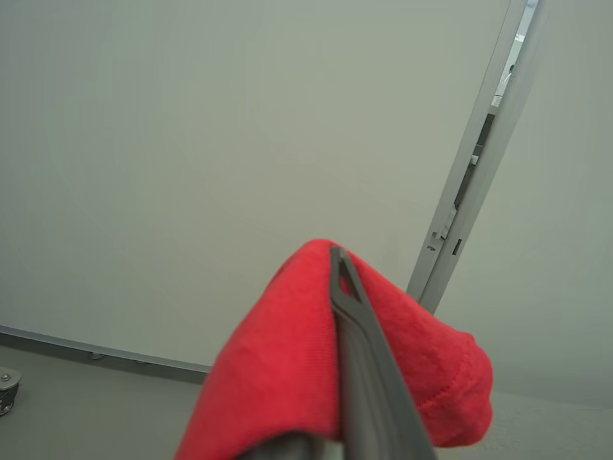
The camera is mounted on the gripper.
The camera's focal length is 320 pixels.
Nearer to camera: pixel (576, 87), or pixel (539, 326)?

Pixel (576, 87) is nearer the lens.

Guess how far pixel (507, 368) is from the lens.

Pixel (507, 368) sits about 71.6cm away.

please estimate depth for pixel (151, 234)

Pixel (151, 234) sits about 61.1cm away.

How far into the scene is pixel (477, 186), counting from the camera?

58.9cm or so.

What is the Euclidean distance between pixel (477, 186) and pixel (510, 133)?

About 11.0cm apart.

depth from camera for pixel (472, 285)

I'd say 65.0cm.

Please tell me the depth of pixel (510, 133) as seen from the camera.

Roughly 55.6cm.

